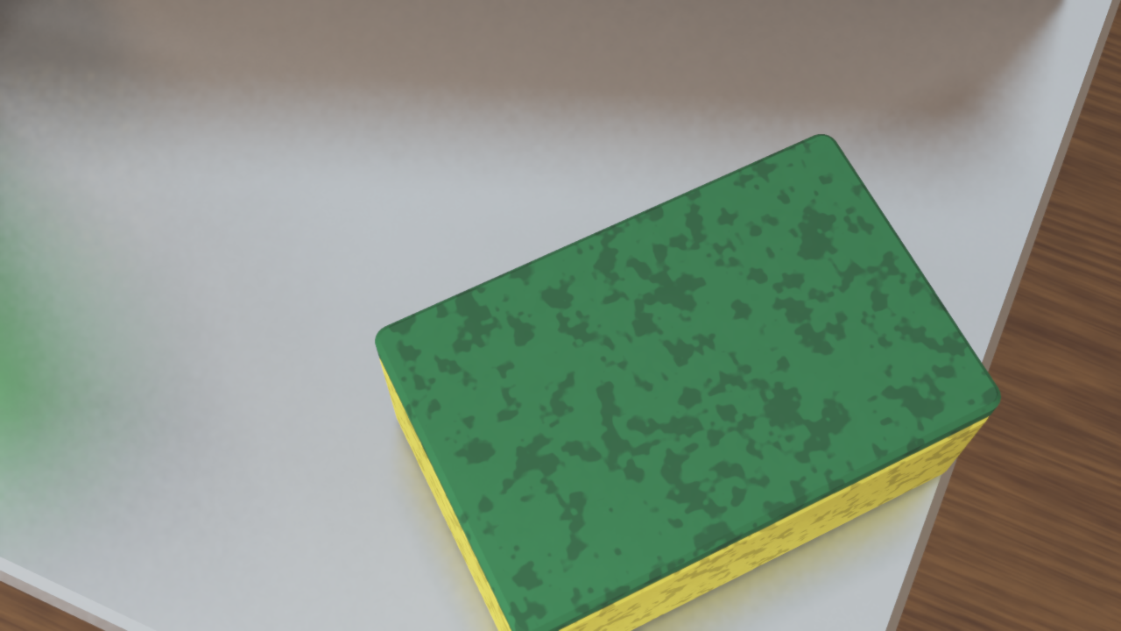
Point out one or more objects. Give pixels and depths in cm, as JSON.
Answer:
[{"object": "sponge", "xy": [683, 394], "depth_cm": 24.6}]

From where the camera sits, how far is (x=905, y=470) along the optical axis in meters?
0.257

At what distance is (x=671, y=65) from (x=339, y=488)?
0.115 metres

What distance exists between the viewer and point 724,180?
262mm

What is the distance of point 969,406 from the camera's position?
24.5 cm

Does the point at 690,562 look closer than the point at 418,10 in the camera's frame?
Yes

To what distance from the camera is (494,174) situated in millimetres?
306

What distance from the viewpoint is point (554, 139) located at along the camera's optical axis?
309mm

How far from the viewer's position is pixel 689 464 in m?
0.241

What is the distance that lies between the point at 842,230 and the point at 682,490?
0.183 feet

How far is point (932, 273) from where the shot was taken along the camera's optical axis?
0.297 meters

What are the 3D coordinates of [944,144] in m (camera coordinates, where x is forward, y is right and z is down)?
(0.309, 0.080, -0.036)

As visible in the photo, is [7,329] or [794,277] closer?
[794,277]

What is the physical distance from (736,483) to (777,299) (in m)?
0.034

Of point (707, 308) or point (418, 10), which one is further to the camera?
point (418, 10)

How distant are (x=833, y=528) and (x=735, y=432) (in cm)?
4.2

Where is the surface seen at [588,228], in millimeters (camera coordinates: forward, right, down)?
(301, 6, -18)

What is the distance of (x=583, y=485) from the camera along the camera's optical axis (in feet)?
0.785
